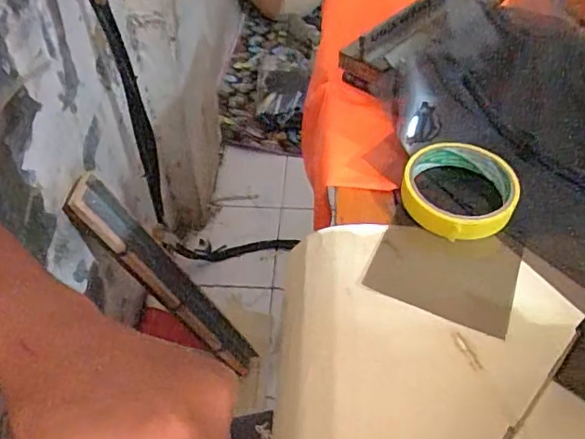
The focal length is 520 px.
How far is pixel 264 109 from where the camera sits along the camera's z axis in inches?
84.96

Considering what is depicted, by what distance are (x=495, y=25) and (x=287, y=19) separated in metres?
2.149

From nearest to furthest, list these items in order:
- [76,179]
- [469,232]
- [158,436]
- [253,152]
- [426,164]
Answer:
[158,436] < [469,232] < [426,164] < [76,179] < [253,152]

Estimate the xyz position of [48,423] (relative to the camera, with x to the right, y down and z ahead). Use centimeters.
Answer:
(-9.1, 7.6, 19.4)

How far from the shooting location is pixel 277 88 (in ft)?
7.041

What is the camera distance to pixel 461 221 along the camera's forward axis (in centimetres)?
38.5

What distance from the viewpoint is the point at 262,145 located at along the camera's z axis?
188.5 centimetres

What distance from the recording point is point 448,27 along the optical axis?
51.1cm

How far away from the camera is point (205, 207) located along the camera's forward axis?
1.635 metres

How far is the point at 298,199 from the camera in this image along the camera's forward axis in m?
1.670

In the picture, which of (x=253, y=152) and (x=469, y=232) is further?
(x=253, y=152)

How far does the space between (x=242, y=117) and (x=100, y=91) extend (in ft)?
3.239

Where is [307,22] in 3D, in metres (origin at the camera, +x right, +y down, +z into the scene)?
(0.071, -0.930, 2.447)

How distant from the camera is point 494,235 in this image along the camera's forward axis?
0.397 m

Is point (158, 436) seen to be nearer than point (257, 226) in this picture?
Yes

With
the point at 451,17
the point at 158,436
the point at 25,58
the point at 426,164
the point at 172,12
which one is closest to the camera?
the point at 158,436

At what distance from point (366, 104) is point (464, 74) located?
0.100 metres

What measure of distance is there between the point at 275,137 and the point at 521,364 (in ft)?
5.328

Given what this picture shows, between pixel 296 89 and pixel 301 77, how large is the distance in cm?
7.7

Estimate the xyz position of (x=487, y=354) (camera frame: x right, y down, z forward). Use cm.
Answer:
(12.5, 8.7, 33.0)

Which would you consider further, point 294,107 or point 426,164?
point 294,107

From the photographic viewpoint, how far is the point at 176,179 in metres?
1.558

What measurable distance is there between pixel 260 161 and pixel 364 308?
1548 millimetres
